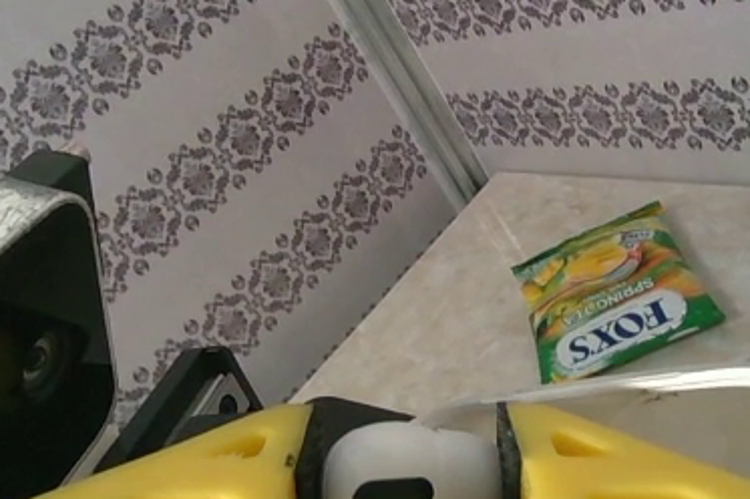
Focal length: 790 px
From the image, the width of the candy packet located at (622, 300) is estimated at 13 centimetres.
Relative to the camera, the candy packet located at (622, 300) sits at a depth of 58 centimetres.
